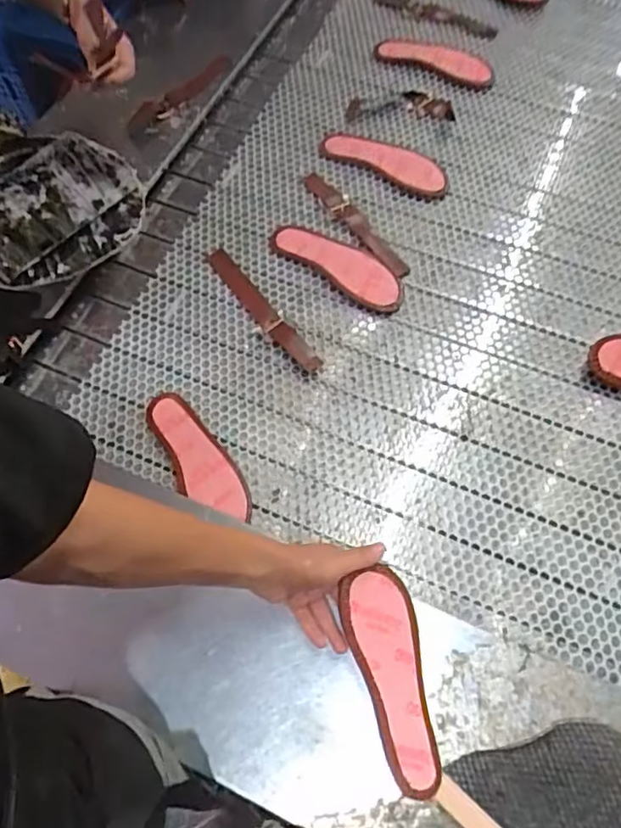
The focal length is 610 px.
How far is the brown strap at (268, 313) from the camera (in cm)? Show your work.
Edge pixels: (211, 254), (316, 372)
True span ≈ 22.7 cm
Span in pixels = √((316 − 211)² + (372 − 254)²) = 158 px
Distance = focal length × true span / span in pixels = 610 × 22.7 / 158 = 87.6 cm
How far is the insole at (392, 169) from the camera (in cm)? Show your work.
Edge pixels: (326, 136), (447, 188)
True span ≈ 21.1 cm
Span in pixels = √((447 − 326)² + (188 − 136)²) = 132 px
Distance = focal length × true span / span in pixels = 610 × 21.1 / 132 = 97.5 cm
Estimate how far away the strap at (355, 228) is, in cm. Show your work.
Edge pixels: (308, 174), (408, 275)
True span ≈ 21.5 cm
Span in pixels = √((408 − 308)² + (275 − 174)²) = 142 px
Distance = focal length × true span / span in pixels = 610 × 21.5 / 142 = 92.4 cm
